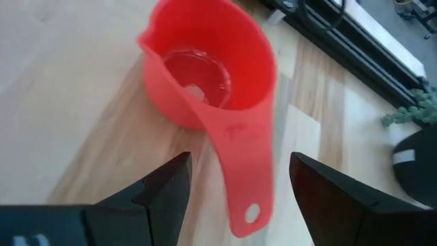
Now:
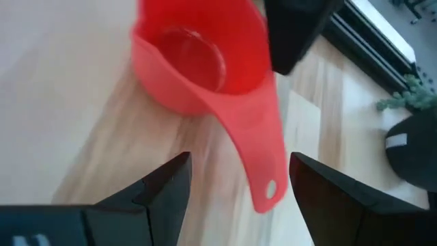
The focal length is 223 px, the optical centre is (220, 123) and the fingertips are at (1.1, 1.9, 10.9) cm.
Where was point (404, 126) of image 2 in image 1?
[411, 141]
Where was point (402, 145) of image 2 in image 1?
[410, 161]
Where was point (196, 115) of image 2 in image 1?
[191, 126]
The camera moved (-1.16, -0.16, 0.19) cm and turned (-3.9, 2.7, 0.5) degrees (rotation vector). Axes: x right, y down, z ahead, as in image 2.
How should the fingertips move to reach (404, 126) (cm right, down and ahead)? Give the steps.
Match in image 1: (411, 141)
Lens distortion: small
With the camera's turn undone = (411, 141) rotated by (3.9, -2.7, -0.5) degrees = (393, 124)
Shift in x = 393 - 404 = -11 px
Pixels from centre = 393 - 220 = 173 px
Depth = (focal length * move right - pixels from centre * move ahead) / shift = (223 * (-1.16) - 173 * 0.19) / (-11) = (-258.68 - 32.87) / (-11) = -291.55 / (-11) = 26.5 cm
Right of the camera: about 22.2 cm
Down from the camera: about 0.3 cm
From the fingertips = (right, down, depth) - fingertips = (22.2, 0.3, 26.5) - (1.1, 1.9, 10.9) = (21.1, -1.6, 15.6) cm
Between the fingers? no
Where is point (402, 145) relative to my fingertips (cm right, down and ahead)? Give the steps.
Match in image 1: (410, 161)
Lens distortion: small
With the camera's turn undone = (410, 161) rotated by (3.9, -2.7, -0.5) degrees = (391, 143)
Shift in x = 391 - 402 = -11 px
Pixels from centre = 391 - 220 = 171 px
Depth = (focal length * move right - pixels from centre * move ahead) / shift = (223 * (-1.16) - 171 * 0.19) / (-11) = (-258.68 - 32.49) / (-11) = -291.17 / (-11) = 26.5 cm
Right of the camera: about 21.9 cm
Down from the camera: about 2.6 cm
From the fingertips = (right, down, depth) - fingertips = (21.9, 2.6, 26.5) - (1.1, 1.9, 10.9) = (20.8, 0.7, 15.6) cm
Between the fingers? no
